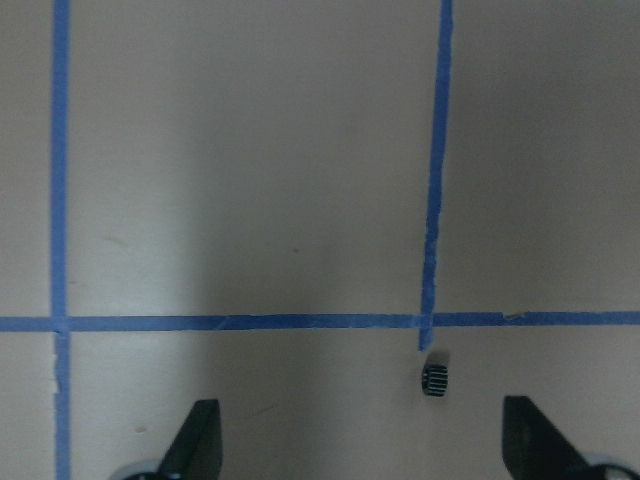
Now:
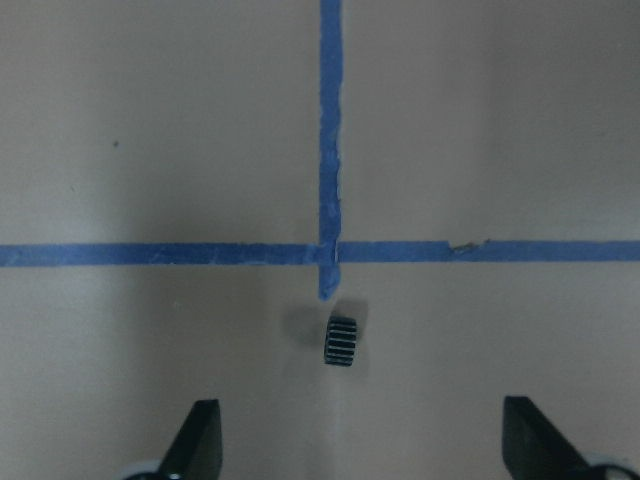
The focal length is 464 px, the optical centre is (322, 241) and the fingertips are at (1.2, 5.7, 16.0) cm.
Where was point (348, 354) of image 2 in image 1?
[442, 388]
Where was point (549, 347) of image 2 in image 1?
[565, 382]
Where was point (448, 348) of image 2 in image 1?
[501, 384]
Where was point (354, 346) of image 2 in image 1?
[446, 382]
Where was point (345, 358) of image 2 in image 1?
[440, 390]
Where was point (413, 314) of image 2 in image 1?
[479, 361]
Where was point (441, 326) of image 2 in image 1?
[497, 369]
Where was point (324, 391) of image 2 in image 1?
[421, 414]
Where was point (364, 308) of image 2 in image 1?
[447, 357]
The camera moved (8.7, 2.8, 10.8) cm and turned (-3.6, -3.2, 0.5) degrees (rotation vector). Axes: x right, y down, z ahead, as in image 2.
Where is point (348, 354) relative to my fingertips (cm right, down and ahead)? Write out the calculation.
Match in image 1: (442, 388)
Lens distortion: small
With the camera's turn undone = (442, 388) rotated by (3.6, 3.2, -0.5) degrees = (469, 357)
Parallax in x = 469 - 348 = 121 px
Pixels from centre = 469 - 322 = 147 px
Depth = (focal length · move right - pixels from centre · move ahead) / parallax = (464 · 8.7 - 147 · 10.8) / 121 = (4036.8 - 1587.6) / 121 = 2449.2 / 121 = 20.2 cm
Right of the camera = (x - centre x) · depth / focal length = (348 - 322) · 20.2 / 464 = 1.1 cm
Down from the camera = (y - centre y) · depth / focal length = (354 - 241) · 20.2 / 464 = 4.9 cm
Offset = (right, down, depth) - fingertips = (1.1, 4.9, 20.2) - (1.2, 5.7, 16.0) = (-0.1, -0.8, 4.2) cm
Would closing now pinch that exact spot? no
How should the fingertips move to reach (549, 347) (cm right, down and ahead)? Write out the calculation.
Match in image 1: (565, 382)
Lens distortion: small
With the camera's turn undone = (565, 382) rotated by (3.6, 3.2, -0.5) degrees = (596, 352)
Parallax in x = 596 - 549 = 47 px
Pixels from centre = 596 - 322 = 274 px
Depth = (focal length · move right - pixels from centre · move ahead) / parallax = (464 · 8.7 - 274 · 10.8) / 47 = (4036.8 - 2959.2) / 47 = 1077.6 / 47 = 22.9 cm
Right of the camera = (x - centre x) · depth / focal length = (549 - 322) · 22.9 / 464 = 11.2 cm
Down from the camera = (y - centre y) · depth / focal length = (347 - 241) · 22.9 / 464 = 5.2 cm
Offset = (right, down, depth) - fingertips = (11.2, 5.2, 22.9) - (1.2, 5.7, 16.0) = (10.0, -0.5, 6.9) cm
Would closing now pinch that exact spot? no
